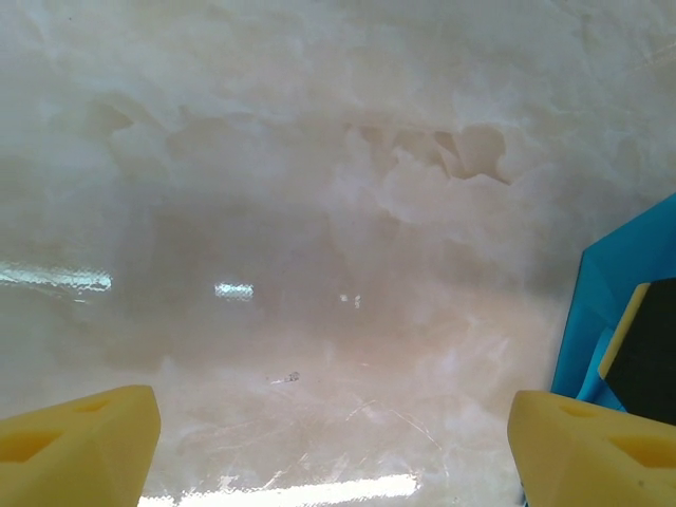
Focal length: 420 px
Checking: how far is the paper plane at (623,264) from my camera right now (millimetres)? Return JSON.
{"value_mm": 215}
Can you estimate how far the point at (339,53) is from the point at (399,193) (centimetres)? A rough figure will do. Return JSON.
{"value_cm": 6}
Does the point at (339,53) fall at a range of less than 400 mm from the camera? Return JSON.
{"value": true}
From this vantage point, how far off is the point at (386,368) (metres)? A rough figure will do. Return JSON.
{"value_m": 0.17}
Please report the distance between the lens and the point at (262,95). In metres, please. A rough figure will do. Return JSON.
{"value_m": 0.16}
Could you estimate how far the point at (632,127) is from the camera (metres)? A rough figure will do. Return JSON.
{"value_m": 0.23}
